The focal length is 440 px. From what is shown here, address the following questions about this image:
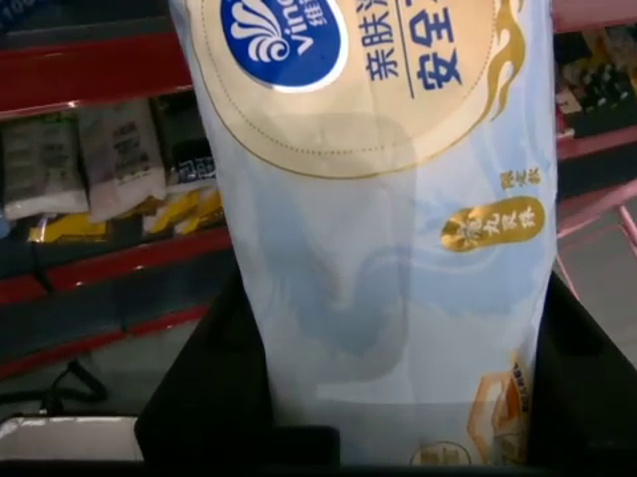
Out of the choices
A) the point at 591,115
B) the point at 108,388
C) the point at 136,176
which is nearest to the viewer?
the point at 136,176

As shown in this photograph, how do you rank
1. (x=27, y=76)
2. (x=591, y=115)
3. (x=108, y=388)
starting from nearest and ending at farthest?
(x=27, y=76) < (x=591, y=115) < (x=108, y=388)

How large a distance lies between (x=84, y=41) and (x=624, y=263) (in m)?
1.57

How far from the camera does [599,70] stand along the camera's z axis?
83.7cm

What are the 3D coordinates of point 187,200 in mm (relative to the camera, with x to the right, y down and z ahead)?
(-185, -53, 621)

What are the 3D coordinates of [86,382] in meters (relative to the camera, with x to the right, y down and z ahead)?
(-0.526, 0.327, 1.010)

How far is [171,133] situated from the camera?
0.61m

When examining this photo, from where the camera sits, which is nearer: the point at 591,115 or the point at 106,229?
the point at 106,229

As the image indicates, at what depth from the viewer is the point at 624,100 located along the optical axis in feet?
2.72

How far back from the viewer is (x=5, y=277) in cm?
62.7

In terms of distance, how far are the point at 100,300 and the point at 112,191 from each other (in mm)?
465

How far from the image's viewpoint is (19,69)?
10.47 inches

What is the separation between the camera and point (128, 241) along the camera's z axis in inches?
25.75

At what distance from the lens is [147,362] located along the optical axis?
1044mm

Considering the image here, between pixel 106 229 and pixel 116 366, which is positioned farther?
pixel 116 366

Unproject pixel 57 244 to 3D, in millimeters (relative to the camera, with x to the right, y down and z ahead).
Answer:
(-374, 9, 641)

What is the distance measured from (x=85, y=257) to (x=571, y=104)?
0.89 meters

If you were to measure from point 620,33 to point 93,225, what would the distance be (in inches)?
41.92

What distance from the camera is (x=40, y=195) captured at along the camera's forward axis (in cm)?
61.2

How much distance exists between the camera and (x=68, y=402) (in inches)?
39.49

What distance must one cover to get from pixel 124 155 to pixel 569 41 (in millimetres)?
862

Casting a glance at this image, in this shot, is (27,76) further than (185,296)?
No

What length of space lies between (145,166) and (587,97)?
2.666 ft
